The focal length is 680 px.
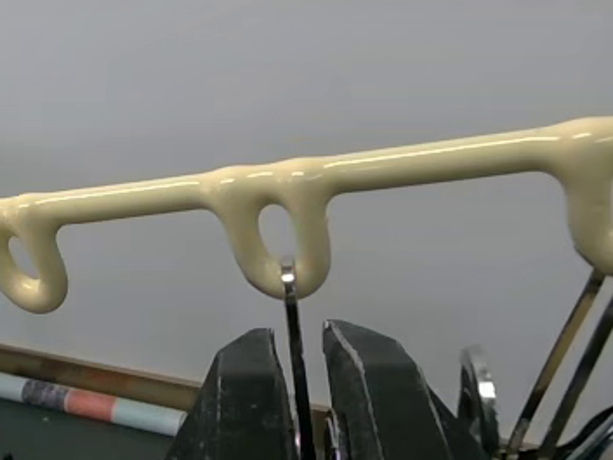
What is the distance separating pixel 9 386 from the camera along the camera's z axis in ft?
3.671

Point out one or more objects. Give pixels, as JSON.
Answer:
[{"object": "metal clip", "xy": [297, 386]}]

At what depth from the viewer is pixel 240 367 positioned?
8.0 centimetres

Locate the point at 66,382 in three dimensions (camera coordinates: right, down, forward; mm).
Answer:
(-425, 270, 1153)

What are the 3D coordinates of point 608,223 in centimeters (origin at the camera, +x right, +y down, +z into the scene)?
(4.4, -0.1, 10.3)

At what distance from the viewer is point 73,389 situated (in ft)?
3.629

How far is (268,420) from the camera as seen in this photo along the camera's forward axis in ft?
0.232

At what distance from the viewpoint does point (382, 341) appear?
3.50 inches

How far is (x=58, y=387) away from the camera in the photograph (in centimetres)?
110.9

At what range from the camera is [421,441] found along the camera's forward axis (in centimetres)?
7.0

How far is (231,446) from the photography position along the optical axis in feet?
0.220
